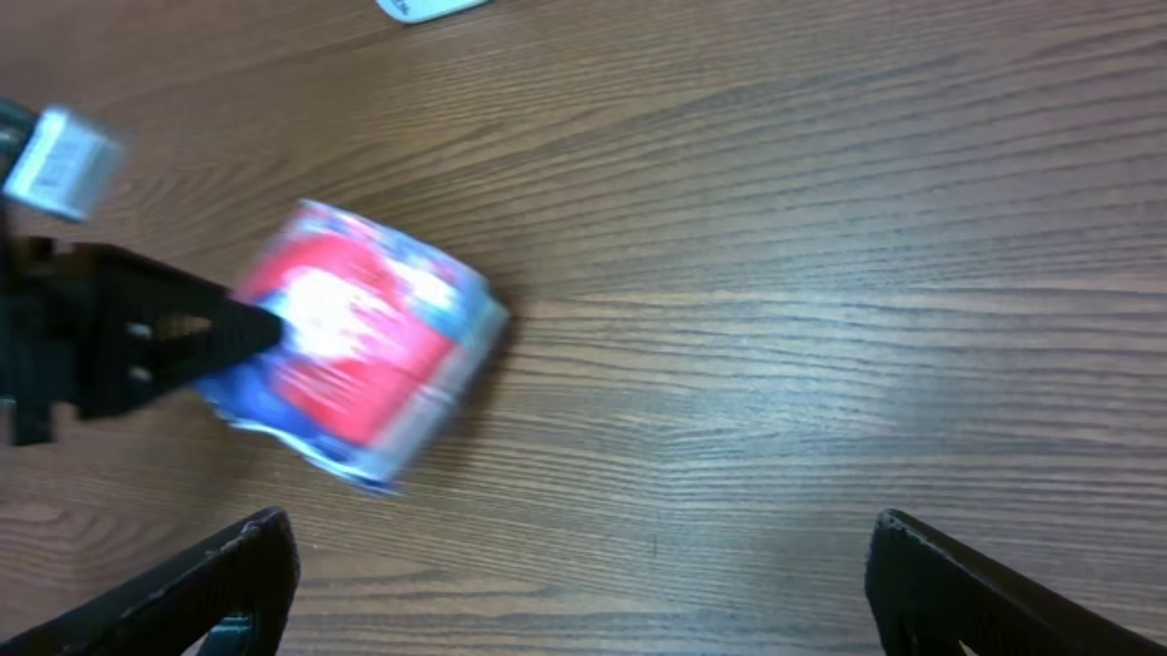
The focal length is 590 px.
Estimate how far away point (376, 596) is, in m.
0.36
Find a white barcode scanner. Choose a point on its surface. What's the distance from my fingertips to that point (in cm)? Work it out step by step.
Where the fingertips would meet: at (576, 542), depth ≈ 9.5 cm
White barcode scanner: at (62, 152), depth ≈ 23.3 cm
Ahead = object depth - fingertip depth = 23.3 - 9.5 = 13.8 cm
Right of the fingertips ≈ -20.4 cm
Down from the fingertips ≈ -10.4 cm
Straight-line distance = √(ahead² + right² + down²) = √(13.8² + (-20.4)² + (-10.4)²) = 26.7 cm
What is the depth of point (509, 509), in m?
0.34
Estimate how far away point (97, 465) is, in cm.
47.6
